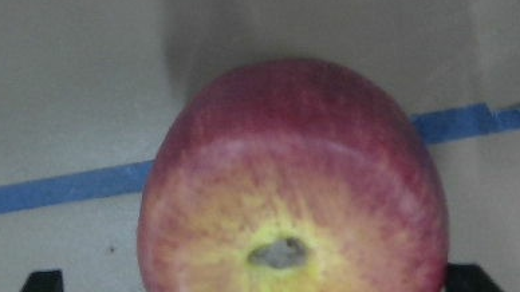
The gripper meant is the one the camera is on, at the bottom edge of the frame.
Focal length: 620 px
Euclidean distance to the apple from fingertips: 1.5 in
